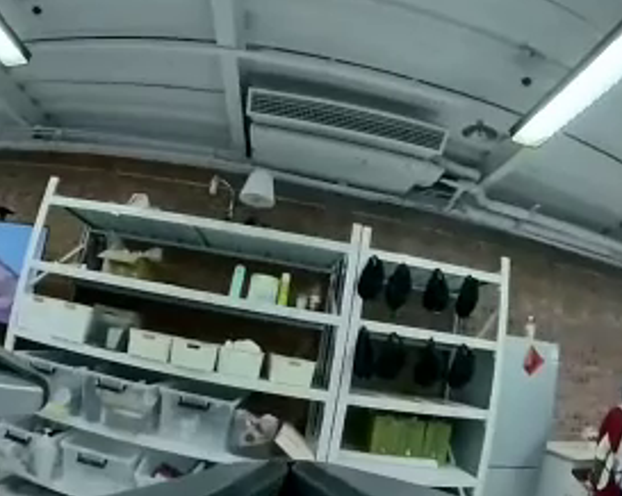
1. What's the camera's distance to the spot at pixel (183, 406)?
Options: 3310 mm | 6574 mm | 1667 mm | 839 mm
1667 mm
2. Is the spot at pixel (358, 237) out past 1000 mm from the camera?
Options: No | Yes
Yes
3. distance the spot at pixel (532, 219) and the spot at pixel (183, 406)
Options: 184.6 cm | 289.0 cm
289.0 cm
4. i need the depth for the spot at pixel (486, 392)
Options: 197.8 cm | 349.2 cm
197.8 cm
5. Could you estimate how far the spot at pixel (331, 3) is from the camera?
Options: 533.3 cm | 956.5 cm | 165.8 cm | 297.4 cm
165.8 cm
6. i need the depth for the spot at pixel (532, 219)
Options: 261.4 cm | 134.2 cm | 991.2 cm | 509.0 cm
261.4 cm
